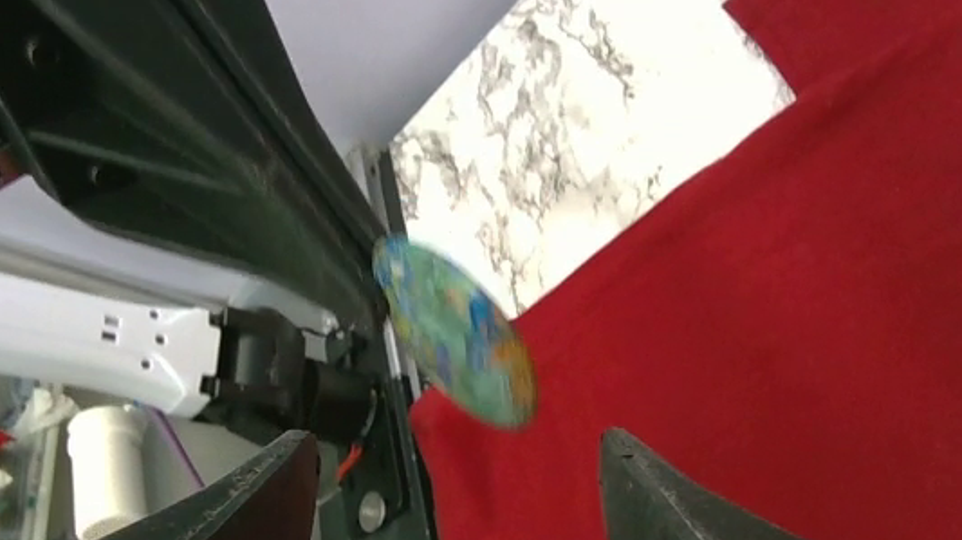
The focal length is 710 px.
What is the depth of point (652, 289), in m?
0.410
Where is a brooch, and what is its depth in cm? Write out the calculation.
Location: (453, 331)
Opposite edges: (386, 236), (520, 424)
Size in the image = √((520 − 386)² + (424 − 236)²) = 231 px
True size ≈ 4.4 cm
Distance = focal length × true size ÷ size in the image = 710 × 4.4 ÷ 231 = 13.5 cm
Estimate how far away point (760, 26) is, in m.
0.399
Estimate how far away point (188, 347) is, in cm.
46.2
